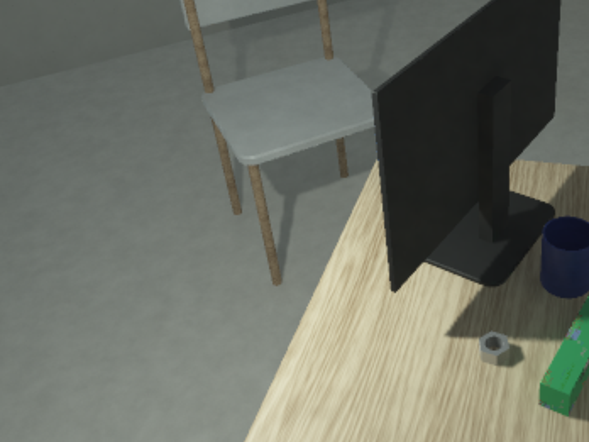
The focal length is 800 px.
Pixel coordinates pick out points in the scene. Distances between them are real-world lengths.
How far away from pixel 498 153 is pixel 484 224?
0.434 ft

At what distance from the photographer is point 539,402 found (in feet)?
3.28

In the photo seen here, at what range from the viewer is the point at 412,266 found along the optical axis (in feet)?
3.59

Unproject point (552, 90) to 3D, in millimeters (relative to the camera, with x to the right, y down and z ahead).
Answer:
(442, -222, 1306)

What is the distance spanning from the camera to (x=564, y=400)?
3.169 feet

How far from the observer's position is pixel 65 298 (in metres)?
2.50

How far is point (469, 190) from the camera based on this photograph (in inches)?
45.87

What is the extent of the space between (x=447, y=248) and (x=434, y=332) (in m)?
0.17

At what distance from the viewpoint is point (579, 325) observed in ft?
3.38

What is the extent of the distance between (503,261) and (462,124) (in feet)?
0.81

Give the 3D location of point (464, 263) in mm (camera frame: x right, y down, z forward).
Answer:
(261, 67, 1209)

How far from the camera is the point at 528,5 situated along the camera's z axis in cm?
112.4

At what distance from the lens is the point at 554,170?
136.9 cm

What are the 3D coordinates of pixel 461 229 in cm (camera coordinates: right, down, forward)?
(27.0, 1.6, 127.0)

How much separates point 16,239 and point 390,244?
1.99 m

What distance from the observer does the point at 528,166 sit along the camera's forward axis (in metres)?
1.39
